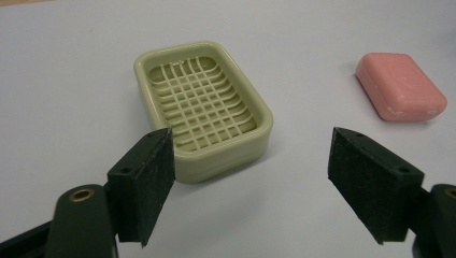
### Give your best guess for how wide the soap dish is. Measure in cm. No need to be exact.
8 cm.

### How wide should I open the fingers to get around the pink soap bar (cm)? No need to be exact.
8 cm.

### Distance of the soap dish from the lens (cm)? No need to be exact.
21 cm.

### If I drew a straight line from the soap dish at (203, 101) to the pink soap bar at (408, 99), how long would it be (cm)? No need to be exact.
18 cm.

